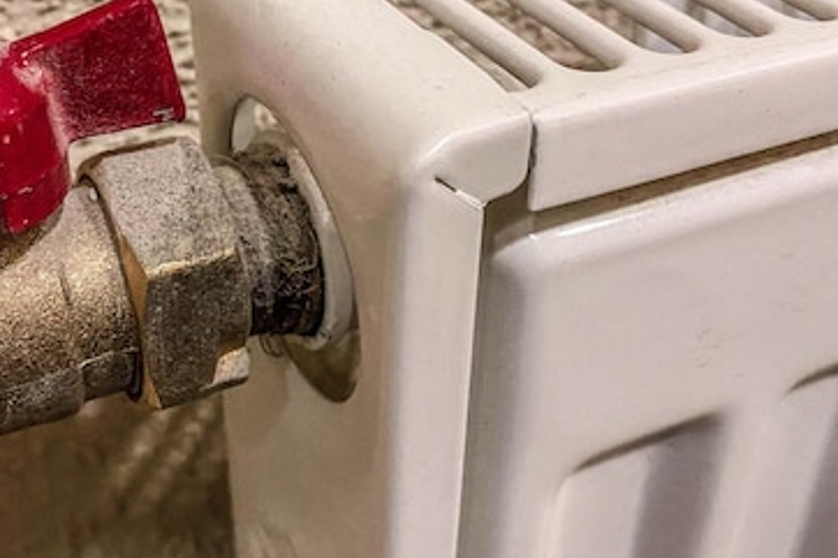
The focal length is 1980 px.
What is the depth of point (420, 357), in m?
0.21
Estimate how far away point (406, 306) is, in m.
0.21
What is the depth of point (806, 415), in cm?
25.0
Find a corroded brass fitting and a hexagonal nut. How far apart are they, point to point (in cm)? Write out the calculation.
Corroded brass fitting: pixel (1, 318), depth ≈ 21.5 cm
Hexagonal nut: pixel (177, 267), depth ≈ 21.8 cm
Offset in the image plane ≈ 2.0 cm
Depth offset = 21.8 - 21.5 = 0.3 cm
Straight-line distance = sqrt(offset in the image plane^2 + depth offset^2) = sqrt(2.0^2 + 0.3^2) = 2.0 cm
